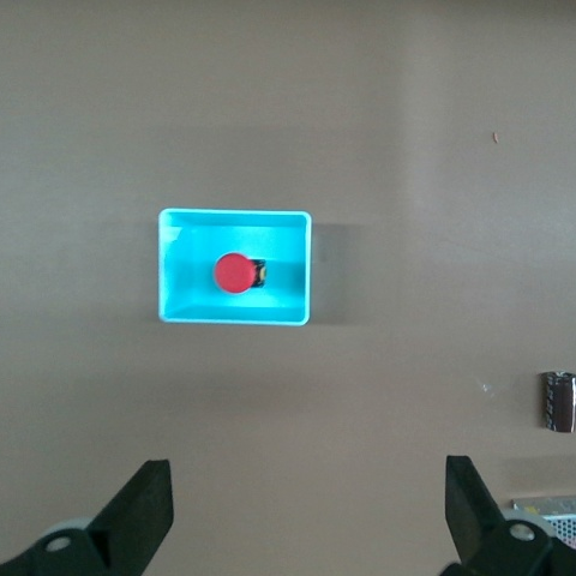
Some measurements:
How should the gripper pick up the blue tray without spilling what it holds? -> Grip it gently by its rim or sides and keep it level as it lifts.
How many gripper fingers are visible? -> There are two gripper fingers visible.
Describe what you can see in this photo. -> The photo looks down at a plain grey-brown surface, with an open bright blue tray holding a round red object and a small dark piece beside it. A dark, shiny object and part of a perforated item sit at the right edge. Two black gripper fingers reach in from the bottom corners.
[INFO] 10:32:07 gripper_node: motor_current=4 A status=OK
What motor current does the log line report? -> The log line reports a motor current of 4 A.
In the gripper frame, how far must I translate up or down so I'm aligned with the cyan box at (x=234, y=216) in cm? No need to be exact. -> 11 cm up
